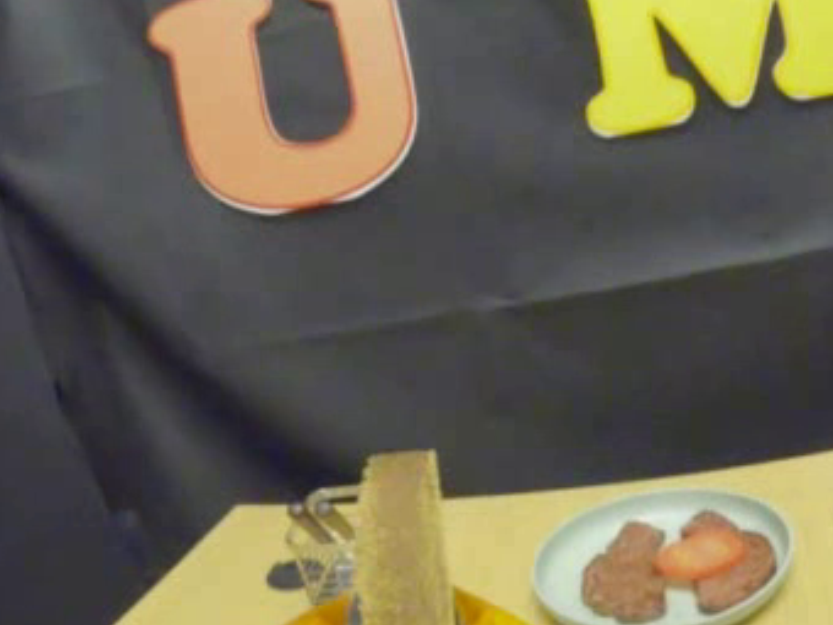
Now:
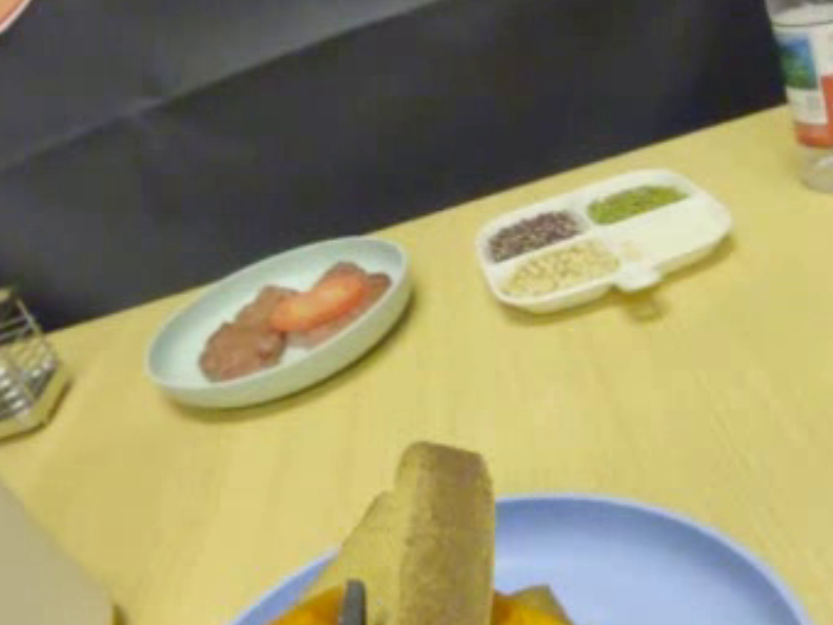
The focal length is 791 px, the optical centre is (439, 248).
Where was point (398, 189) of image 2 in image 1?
[722, 424]
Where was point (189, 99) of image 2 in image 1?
[548, 305]
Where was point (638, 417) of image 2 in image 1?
out of view
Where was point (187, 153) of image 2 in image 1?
[533, 356]
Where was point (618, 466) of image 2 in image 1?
out of view
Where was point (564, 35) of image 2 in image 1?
out of view
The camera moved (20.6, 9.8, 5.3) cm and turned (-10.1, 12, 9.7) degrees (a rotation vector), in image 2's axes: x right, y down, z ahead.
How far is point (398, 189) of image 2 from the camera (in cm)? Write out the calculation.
Match in image 1: (722, 424)
Lens distortion: too large to triangulate
Depth ≈ 85.3 cm
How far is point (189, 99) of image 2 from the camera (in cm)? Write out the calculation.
Match in image 1: (548, 305)
Lens distortion: too large to triangulate
Depth ≈ 80.6 cm
